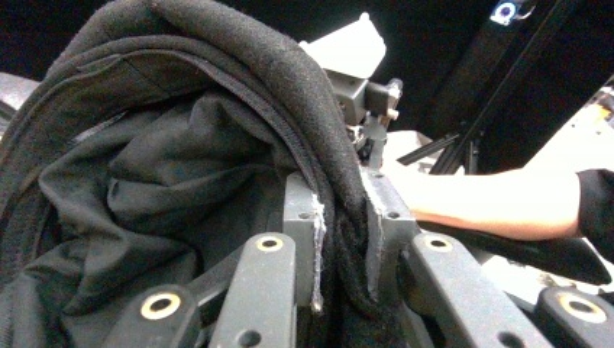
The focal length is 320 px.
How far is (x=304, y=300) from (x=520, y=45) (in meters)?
1.417

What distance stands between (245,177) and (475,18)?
4.393ft

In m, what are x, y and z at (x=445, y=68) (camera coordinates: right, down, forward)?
(0.579, -0.442, 1.313)

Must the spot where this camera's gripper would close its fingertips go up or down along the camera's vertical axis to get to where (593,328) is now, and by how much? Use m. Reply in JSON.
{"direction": "down", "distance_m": 0.017}

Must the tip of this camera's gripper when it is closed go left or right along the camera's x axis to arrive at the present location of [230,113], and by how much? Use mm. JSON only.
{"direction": "left", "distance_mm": 38}

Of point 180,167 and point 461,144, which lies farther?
point 461,144

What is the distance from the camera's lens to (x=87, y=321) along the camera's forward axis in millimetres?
158

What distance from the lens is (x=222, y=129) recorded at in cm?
13.3

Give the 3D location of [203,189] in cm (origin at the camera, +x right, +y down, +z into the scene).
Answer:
(-4.9, 0.7, 14.9)

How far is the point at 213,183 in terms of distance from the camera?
15.1 centimetres

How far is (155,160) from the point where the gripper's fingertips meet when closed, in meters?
0.083

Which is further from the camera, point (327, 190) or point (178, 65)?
point (178, 65)

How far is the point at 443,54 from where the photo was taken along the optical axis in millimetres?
1263

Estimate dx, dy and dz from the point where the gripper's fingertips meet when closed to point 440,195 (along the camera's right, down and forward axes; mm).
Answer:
(148, 17, 257)

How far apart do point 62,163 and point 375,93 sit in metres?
0.191

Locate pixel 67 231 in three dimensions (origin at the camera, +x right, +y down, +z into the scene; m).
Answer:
(-0.125, 0.030, 0.162)

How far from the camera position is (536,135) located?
1134mm

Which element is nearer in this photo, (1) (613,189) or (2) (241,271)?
(2) (241,271)

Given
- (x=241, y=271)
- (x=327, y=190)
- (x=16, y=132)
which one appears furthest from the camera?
(x=16, y=132)

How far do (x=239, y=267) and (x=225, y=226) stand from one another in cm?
10.7

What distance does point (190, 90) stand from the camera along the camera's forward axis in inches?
5.35

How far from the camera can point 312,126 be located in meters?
0.091

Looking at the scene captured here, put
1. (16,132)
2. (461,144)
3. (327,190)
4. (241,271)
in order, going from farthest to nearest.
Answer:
(461,144) → (16,132) → (327,190) → (241,271)

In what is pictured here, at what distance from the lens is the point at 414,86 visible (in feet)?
4.476

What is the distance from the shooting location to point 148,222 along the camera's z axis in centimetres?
15.4

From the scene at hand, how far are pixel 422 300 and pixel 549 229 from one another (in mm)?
391

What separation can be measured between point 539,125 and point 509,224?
3.258ft
